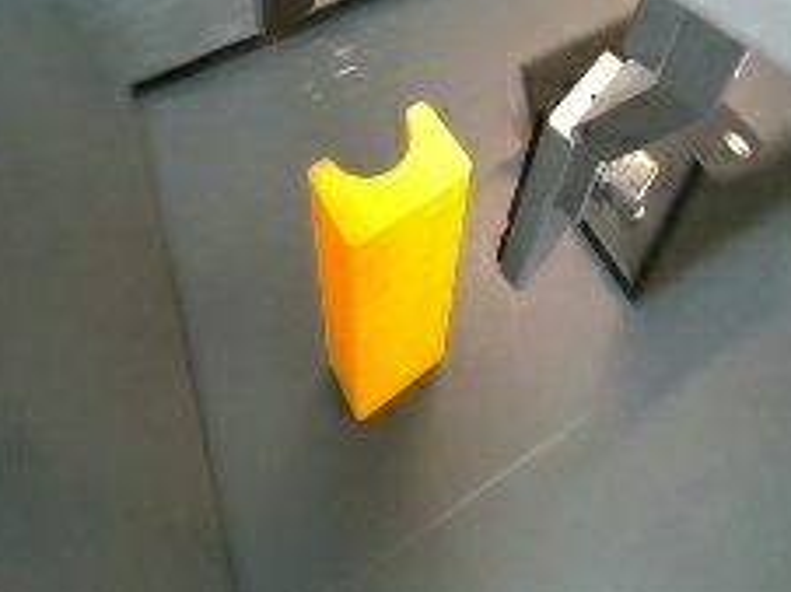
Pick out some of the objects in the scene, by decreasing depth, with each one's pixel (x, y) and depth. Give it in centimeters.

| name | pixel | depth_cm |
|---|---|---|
| black metal bracket | [726, 148] | 30.5 |
| yellow plastic block | [386, 246] | 17.9 |

